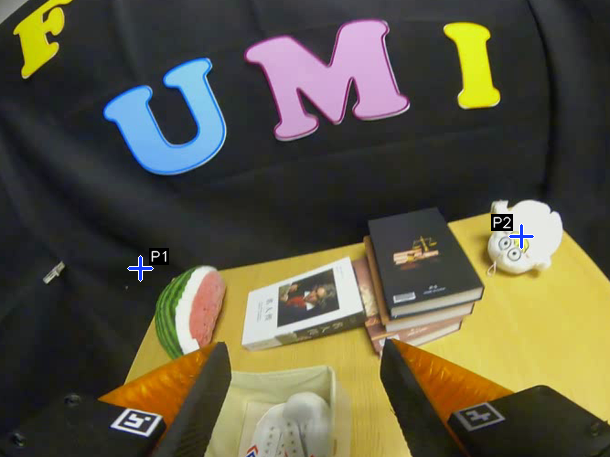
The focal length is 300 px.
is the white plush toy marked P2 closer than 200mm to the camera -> No
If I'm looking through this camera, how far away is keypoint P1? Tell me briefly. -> Looks like 927mm.
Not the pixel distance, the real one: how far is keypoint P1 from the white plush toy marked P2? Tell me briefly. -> They're about 1121mm apart.
